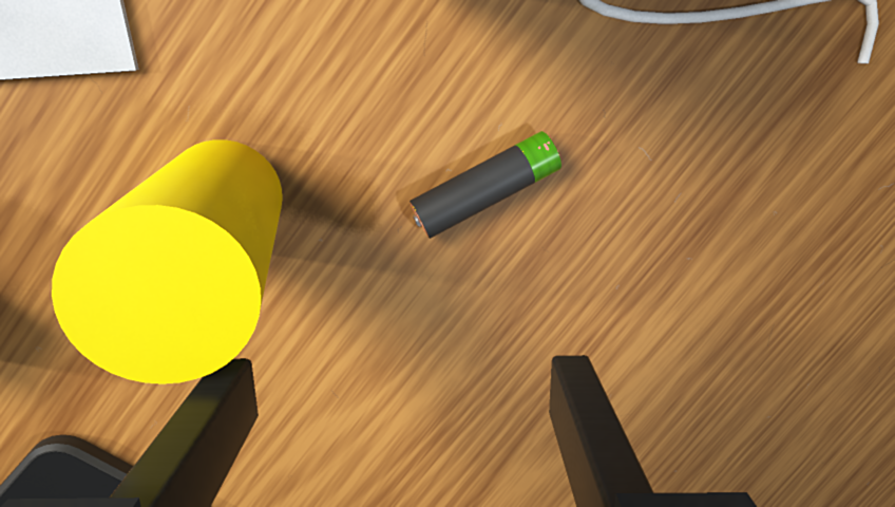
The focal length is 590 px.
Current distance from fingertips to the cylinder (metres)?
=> 0.053 m
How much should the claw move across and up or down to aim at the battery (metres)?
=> right by 0.022 m; up by 0.030 m
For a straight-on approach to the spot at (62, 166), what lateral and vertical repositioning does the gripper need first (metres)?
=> left by 0.104 m; up by 0.038 m
